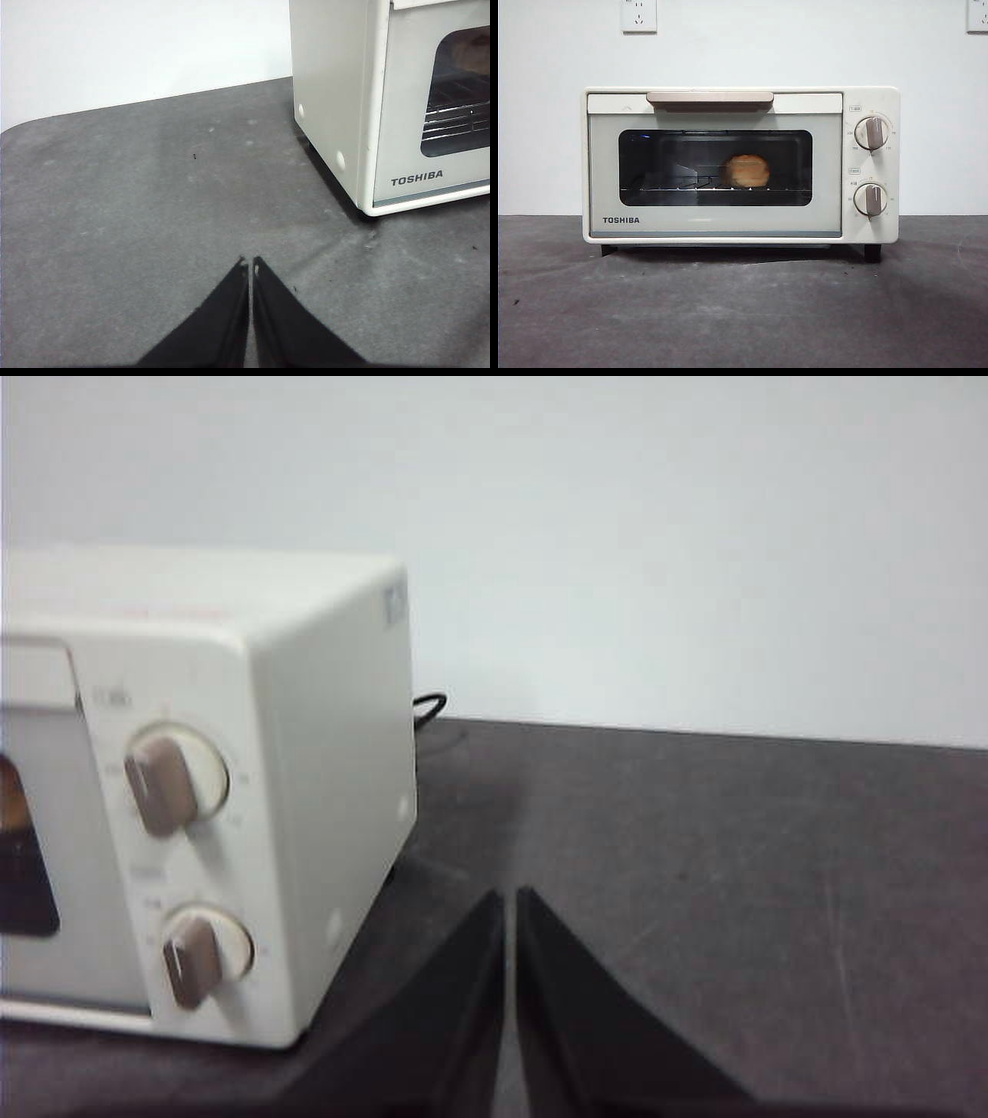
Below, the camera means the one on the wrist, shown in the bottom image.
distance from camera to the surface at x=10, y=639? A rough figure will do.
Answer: ~0.24m.
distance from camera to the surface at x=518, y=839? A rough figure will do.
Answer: ~0.52m.
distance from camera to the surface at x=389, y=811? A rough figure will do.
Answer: ~0.41m.
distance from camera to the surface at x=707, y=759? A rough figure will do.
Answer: ~0.67m.
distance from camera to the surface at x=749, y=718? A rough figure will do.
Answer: ~0.72m.
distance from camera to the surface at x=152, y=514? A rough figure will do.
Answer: ~0.70m.
